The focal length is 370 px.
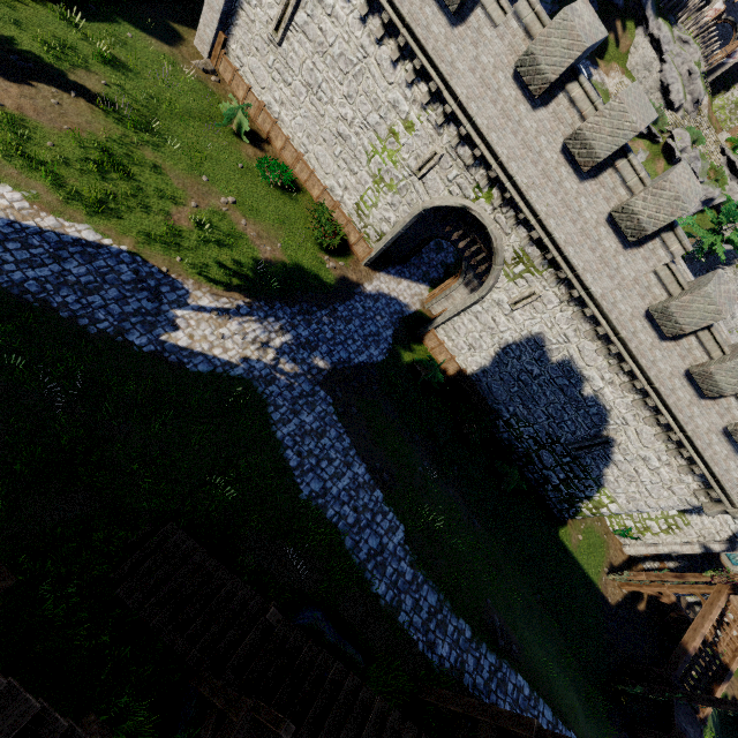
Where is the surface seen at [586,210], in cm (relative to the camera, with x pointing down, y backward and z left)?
(-589, -1370, -807)

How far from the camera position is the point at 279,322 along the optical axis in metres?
15.4

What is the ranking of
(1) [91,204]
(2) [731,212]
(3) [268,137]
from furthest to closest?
(2) [731,212] → (3) [268,137] → (1) [91,204]

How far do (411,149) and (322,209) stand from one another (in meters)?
4.96

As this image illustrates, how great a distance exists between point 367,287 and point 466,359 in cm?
666

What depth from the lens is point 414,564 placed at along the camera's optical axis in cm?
1325

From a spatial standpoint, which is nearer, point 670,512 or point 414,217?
point 414,217

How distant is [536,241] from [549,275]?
5.08ft

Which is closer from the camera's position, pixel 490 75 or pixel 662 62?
pixel 490 75

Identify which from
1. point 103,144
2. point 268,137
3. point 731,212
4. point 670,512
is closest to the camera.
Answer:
point 103,144

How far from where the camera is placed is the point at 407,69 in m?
14.8

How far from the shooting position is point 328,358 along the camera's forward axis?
16250 millimetres

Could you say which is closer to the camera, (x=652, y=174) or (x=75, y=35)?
(x=75, y=35)

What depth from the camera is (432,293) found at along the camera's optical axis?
22.7 metres

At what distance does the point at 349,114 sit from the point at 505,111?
7072 millimetres

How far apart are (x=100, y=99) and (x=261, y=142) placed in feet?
23.0

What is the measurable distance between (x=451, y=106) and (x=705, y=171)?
3623cm

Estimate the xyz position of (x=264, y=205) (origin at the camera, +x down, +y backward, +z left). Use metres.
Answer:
(-7.69, -17.39, 4.92)

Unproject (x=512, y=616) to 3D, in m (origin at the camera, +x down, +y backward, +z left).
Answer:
(10.21, -15.23, -5.92)

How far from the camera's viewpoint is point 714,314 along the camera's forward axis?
13.0 m

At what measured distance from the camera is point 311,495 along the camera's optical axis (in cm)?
1265

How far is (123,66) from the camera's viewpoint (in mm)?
15180

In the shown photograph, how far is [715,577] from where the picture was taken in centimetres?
1966
